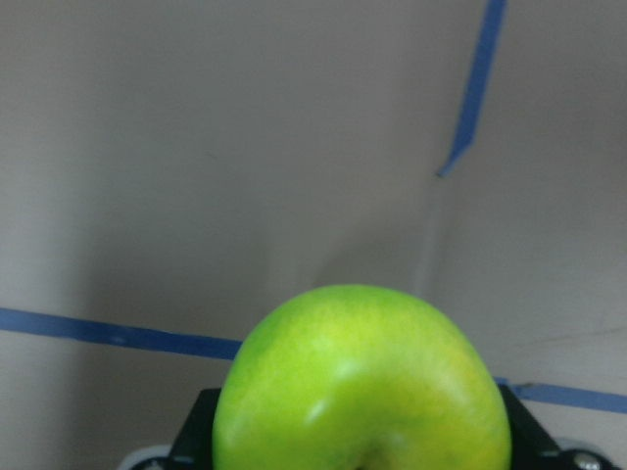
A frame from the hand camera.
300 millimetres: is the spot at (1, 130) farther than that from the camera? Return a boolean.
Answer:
false
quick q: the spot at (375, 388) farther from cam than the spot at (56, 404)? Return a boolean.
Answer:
false
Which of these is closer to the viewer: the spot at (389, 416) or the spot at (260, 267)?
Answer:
the spot at (389, 416)
